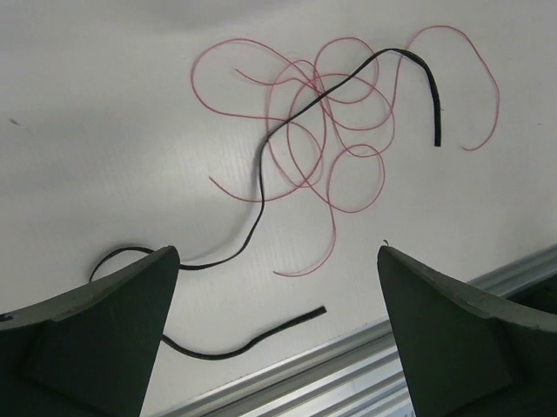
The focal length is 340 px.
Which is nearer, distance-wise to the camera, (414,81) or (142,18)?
(142,18)

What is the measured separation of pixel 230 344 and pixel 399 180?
0.25 m

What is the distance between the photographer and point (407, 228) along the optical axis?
0.40 meters

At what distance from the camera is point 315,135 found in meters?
0.34

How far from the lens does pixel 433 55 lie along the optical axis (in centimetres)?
37.8

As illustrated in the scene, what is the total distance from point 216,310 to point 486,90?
0.41m

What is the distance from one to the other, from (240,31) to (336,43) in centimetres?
9.7

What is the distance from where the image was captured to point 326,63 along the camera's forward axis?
33.1 centimetres

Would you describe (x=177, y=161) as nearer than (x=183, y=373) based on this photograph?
Yes

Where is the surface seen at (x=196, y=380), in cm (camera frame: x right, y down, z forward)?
(-8.0, 15.8, 32.3)

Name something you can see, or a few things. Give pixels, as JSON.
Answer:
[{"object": "thin black wire", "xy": [260, 175]}, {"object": "red wire", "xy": [325, 130]}]

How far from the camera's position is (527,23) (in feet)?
1.39

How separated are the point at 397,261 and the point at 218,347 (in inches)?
9.88

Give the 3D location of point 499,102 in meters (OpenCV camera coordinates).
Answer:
(0.276, -0.140, 0.424)

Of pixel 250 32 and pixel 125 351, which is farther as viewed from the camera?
pixel 250 32

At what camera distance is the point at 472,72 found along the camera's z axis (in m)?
0.40

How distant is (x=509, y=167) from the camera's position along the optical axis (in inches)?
17.53

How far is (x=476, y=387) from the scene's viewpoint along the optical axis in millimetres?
75
